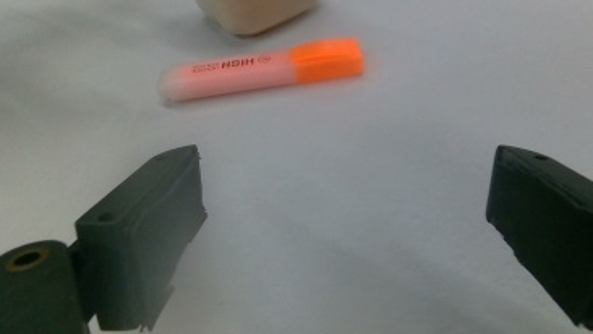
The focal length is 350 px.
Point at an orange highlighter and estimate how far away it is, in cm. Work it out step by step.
Pixel: (329, 59)
Edge pixels: (160, 85), (361, 54)
Size in the image = √((361 - 160)² + (85 - 54)²) = 203 px
Actual size ≈ 11.7 cm
Depth = focal length × actual size / size in the image = 350 × 11.7 / 203 = 20.2 cm
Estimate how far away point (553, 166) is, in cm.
8.0
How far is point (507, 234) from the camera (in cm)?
8.9
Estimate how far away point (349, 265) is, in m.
0.13
